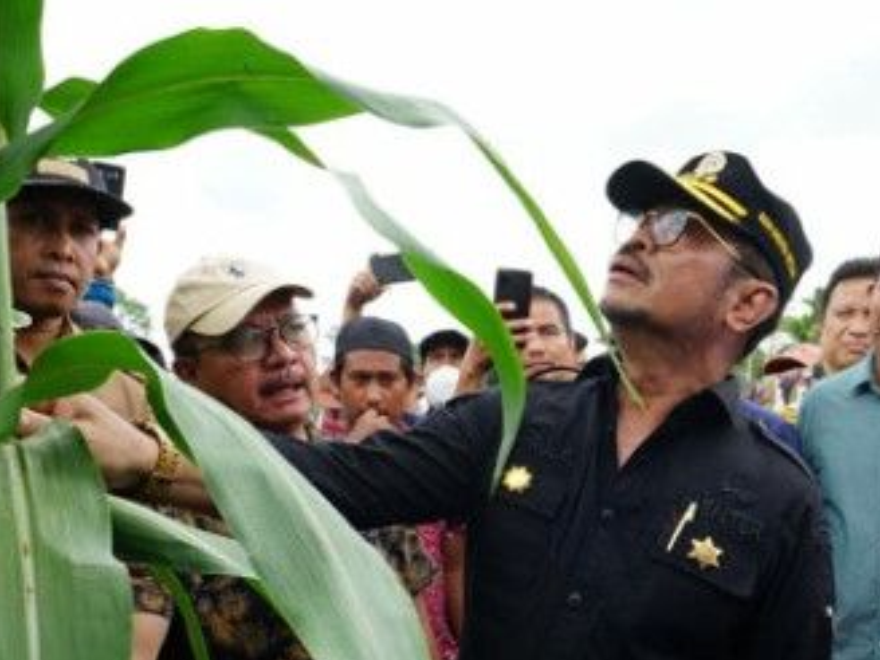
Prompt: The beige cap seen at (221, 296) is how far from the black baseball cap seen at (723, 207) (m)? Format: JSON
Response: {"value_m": 0.64}

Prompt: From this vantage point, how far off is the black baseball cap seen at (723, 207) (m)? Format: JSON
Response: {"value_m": 1.92}

